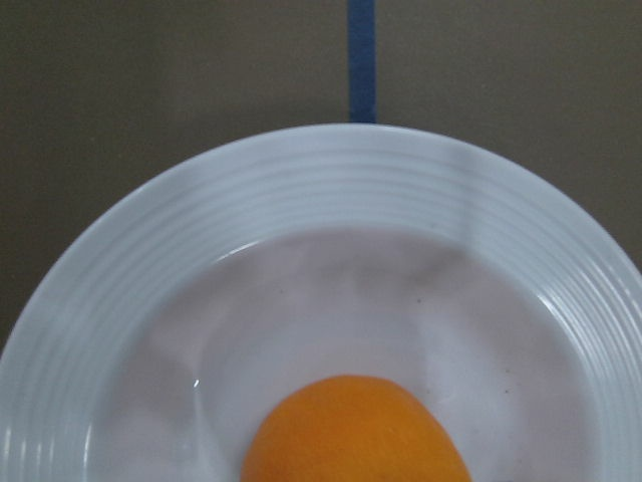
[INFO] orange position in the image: (355,433)
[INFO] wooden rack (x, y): Not visible
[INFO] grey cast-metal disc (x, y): Grey cast-metal disc not found
